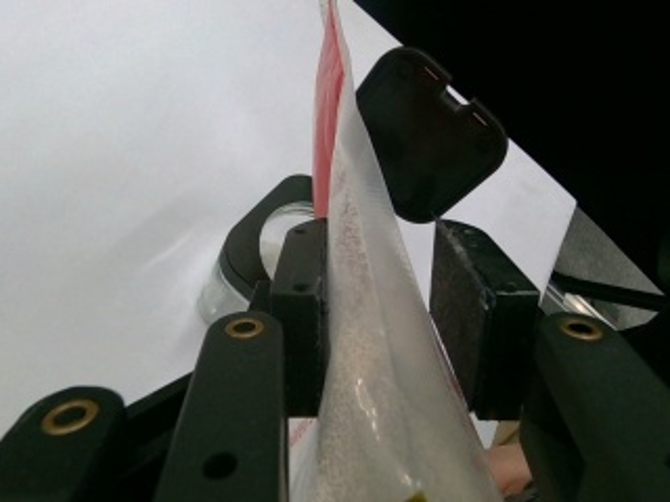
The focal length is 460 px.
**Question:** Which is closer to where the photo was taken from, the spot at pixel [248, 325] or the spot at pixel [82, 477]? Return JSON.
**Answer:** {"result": "spot at pixel [82, 477]"}

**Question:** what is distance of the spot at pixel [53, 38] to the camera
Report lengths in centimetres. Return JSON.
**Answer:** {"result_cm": 30.1}

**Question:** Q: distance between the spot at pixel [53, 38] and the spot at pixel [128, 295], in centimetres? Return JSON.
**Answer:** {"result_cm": 18.6}

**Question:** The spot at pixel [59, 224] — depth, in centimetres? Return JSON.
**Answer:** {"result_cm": 25.8}

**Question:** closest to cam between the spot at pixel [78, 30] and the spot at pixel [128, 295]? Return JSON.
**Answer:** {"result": "spot at pixel [128, 295]"}

